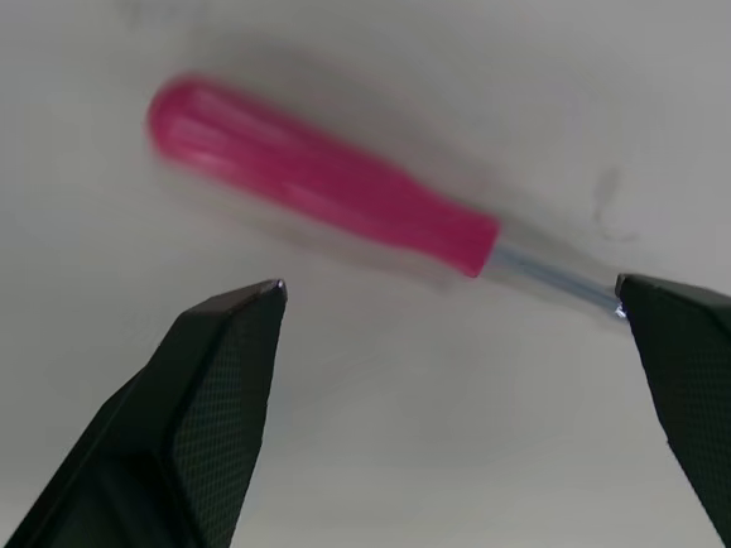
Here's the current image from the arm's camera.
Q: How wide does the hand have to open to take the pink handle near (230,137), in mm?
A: roughly 20 millimeters
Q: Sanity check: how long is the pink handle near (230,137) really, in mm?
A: Around 89 millimeters, longest side.
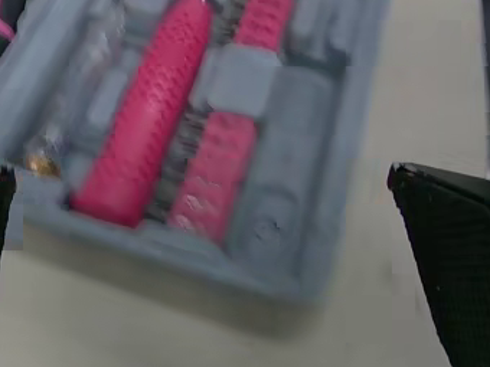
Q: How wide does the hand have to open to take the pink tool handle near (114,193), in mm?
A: roughly 21 millimeters
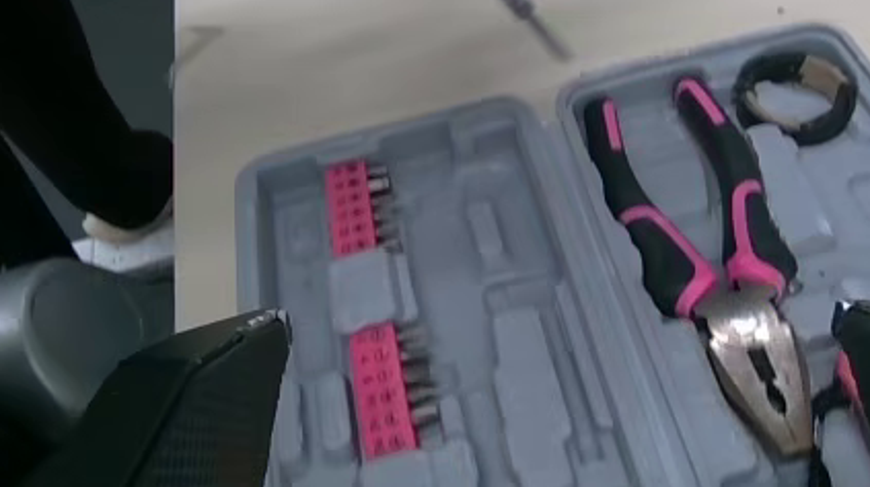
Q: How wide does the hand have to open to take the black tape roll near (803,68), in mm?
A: roughly 44 millimeters
